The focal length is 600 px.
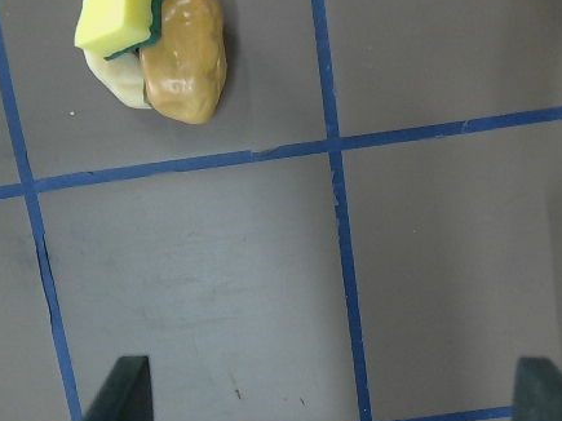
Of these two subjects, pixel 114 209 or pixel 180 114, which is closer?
pixel 180 114

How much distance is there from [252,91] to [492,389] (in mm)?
299

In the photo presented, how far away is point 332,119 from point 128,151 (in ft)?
0.51

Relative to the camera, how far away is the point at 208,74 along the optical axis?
0.40 metres

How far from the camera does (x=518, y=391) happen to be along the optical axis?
13.5cm

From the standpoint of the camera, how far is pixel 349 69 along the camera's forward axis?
442mm

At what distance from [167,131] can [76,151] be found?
70mm

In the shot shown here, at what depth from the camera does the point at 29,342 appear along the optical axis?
47.1cm

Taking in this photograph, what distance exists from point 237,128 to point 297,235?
0.09 m

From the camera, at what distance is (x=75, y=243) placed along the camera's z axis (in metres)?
0.46

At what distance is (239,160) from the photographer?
0.45 meters

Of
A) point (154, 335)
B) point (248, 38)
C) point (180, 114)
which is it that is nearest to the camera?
point (180, 114)

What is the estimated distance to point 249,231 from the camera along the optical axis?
459 millimetres

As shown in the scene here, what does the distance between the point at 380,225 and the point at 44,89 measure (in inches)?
10.65

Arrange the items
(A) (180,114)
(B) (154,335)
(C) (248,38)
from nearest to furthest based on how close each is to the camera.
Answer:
1. (A) (180,114)
2. (C) (248,38)
3. (B) (154,335)

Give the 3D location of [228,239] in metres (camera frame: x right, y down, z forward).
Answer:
(-0.041, 0.022, 0.460)

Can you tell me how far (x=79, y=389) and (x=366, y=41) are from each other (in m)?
0.35

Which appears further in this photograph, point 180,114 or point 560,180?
point 560,180

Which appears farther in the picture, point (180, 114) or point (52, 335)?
point (52, 335)

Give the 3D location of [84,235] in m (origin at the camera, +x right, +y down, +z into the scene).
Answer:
(-0.151, 0.019, 0.460)

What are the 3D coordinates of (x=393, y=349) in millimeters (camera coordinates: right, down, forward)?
(89, 110, 467)

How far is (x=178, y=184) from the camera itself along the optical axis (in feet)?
1.49

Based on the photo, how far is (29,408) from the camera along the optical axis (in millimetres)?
476
